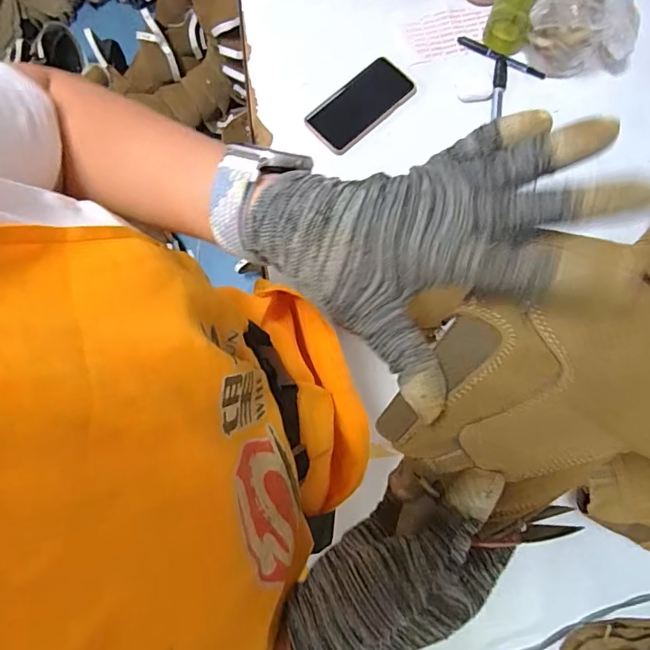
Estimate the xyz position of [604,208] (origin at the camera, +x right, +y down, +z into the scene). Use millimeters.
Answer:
(121, -51, 198)

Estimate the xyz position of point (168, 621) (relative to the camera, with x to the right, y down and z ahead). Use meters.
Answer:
(-0.063, 0.119, 0.205)

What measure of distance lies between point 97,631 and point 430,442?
16.3 centimetres

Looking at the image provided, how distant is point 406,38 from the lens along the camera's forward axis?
0.722m

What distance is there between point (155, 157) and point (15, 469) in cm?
18.8

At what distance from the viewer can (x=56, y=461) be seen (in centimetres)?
18.7

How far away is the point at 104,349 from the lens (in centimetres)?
21.2

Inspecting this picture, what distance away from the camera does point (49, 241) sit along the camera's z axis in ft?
0.719

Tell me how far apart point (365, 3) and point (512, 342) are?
2.415ft

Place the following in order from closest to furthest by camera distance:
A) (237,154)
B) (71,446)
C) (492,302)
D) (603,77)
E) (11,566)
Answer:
1. (11,566)
2. (71,446)
3. (492,302)
4. (237,154)
5. (603,77)

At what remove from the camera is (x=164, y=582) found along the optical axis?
0.209 metres

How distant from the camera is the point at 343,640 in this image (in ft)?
0.813

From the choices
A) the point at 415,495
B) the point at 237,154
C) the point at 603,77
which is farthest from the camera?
the point at 603,77

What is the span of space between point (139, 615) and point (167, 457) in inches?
2.41

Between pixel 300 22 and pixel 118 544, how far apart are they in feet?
2.530

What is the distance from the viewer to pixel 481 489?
263 millimetres

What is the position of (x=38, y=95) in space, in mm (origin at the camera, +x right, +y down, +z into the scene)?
(-165, -134, 275)

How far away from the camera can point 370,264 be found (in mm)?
223

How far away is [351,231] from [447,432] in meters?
0.114

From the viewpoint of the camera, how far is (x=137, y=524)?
0.209 meters

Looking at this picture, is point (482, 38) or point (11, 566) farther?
point (482, 38)

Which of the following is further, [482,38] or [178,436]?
[482,38]

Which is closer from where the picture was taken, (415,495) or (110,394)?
(110,394)
